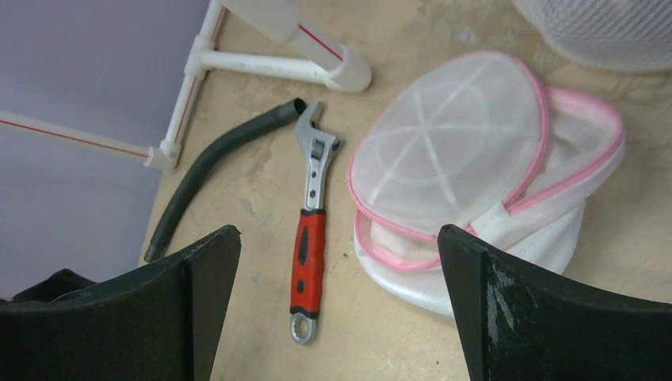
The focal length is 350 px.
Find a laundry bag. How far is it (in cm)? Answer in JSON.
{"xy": [488, 151], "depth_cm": 22.5}
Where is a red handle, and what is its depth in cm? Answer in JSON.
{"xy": [309, 245], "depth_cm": 34.8}
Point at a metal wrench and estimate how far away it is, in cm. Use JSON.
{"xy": [320, 144], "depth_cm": 36.6}
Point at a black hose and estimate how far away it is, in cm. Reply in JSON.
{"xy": [283, 115], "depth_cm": 40.4}
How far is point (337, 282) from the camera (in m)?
0.337
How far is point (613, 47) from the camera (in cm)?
19.4
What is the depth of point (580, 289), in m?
0.080
